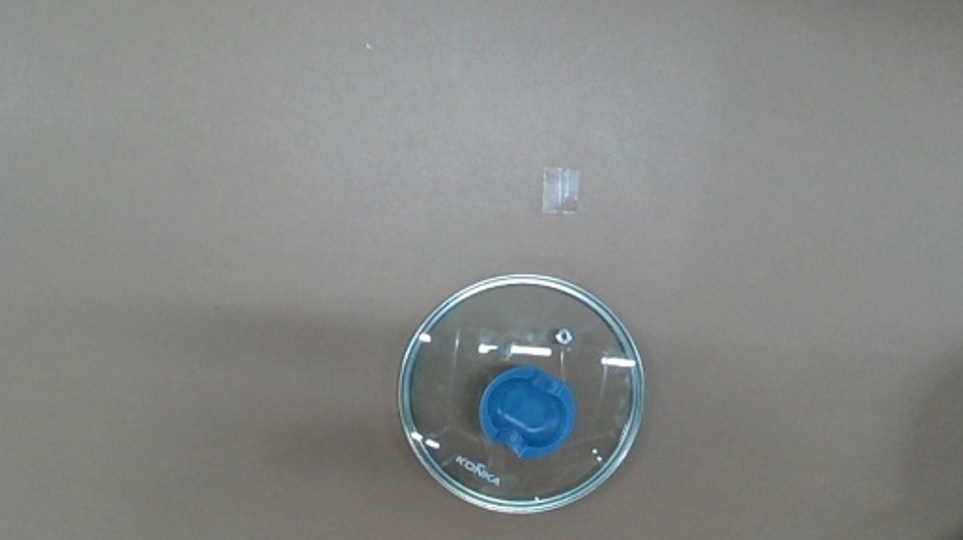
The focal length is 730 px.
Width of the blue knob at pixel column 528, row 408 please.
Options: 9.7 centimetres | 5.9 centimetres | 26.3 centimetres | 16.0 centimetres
5.9 centimetres
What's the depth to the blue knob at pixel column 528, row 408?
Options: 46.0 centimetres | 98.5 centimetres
46.0 centimetres
